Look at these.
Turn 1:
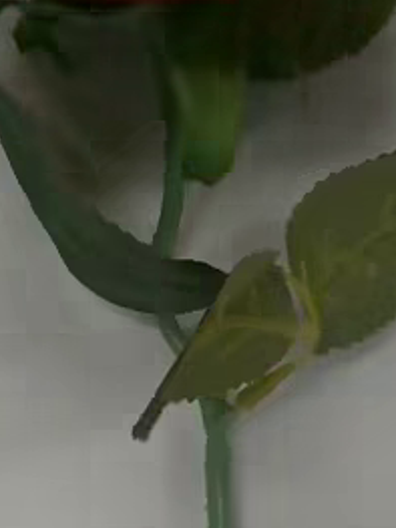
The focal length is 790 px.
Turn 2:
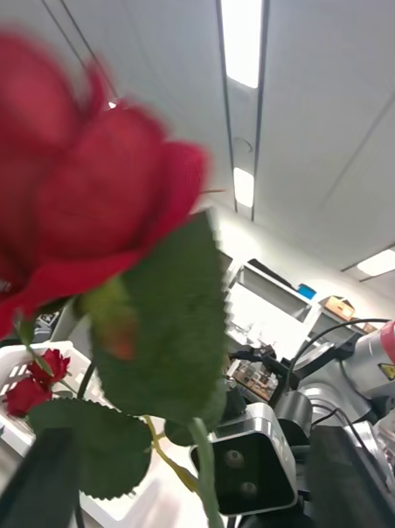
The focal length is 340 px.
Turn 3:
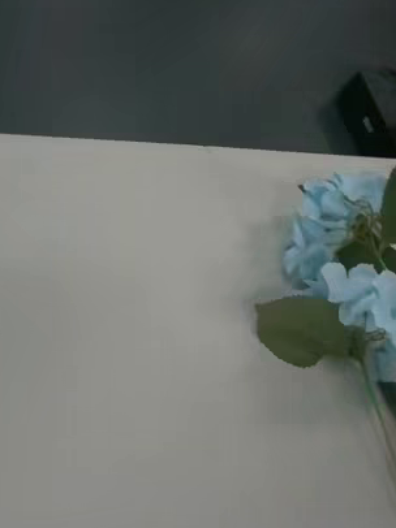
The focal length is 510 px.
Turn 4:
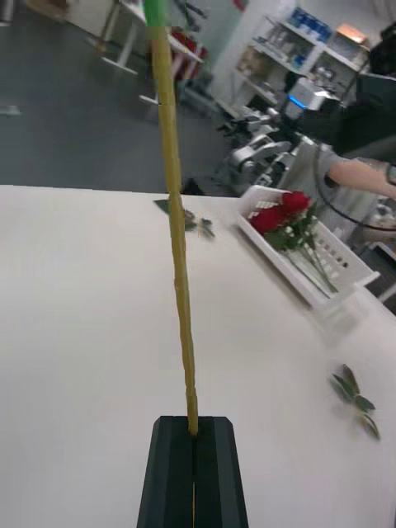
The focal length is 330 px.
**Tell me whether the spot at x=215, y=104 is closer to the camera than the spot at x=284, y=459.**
No

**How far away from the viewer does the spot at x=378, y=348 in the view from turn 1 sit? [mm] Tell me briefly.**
172 mm.

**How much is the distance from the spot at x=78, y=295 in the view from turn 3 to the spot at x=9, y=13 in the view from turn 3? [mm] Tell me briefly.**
Close to 1600 mm.

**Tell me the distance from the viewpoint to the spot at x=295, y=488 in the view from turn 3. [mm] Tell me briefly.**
444 mm.

